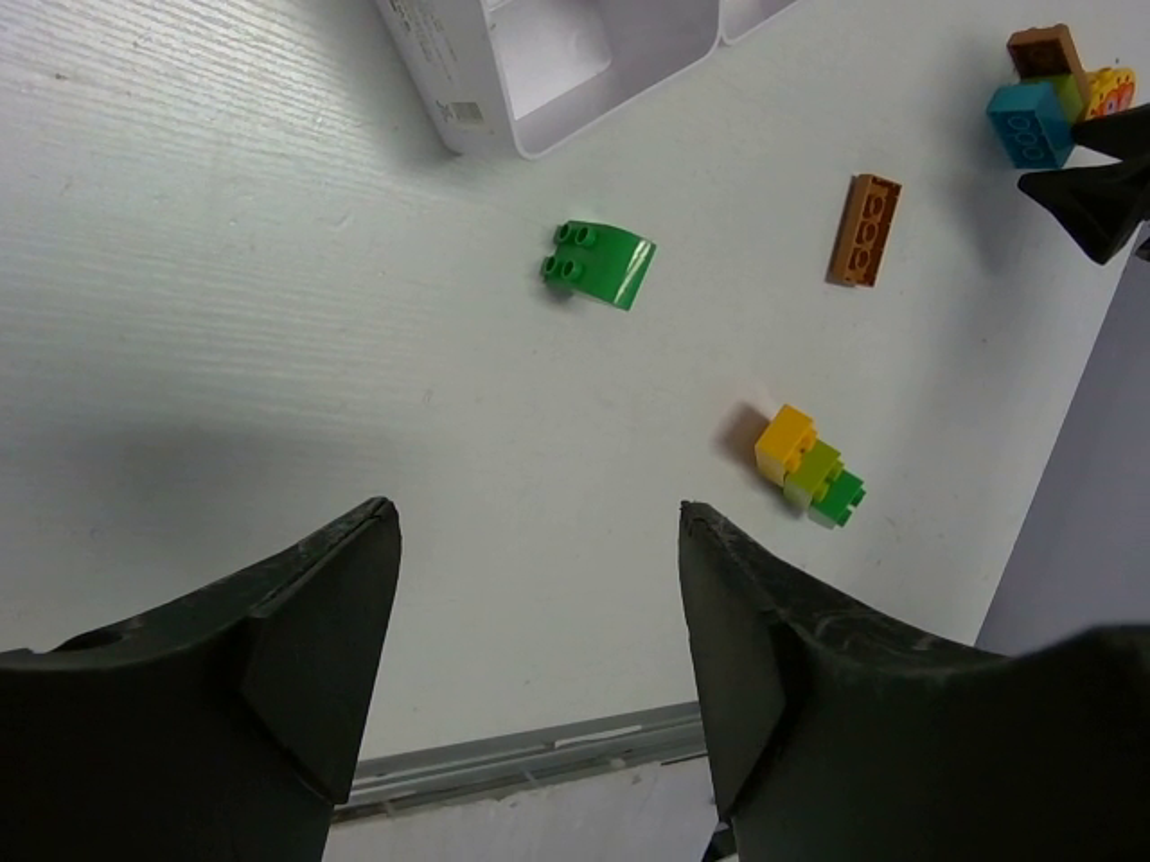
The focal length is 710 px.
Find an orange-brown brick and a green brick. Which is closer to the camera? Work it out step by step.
Orange-brown brick: pixel (872, 202), depth: about 42.1 cm
Green brick: pixel (601, 261), depth: about 31.1 cm
Comparison: 31.1 < 42.1
Closer to the camera: green brick
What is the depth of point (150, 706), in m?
0.061
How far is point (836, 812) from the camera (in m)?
0.067
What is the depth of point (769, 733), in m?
0.083
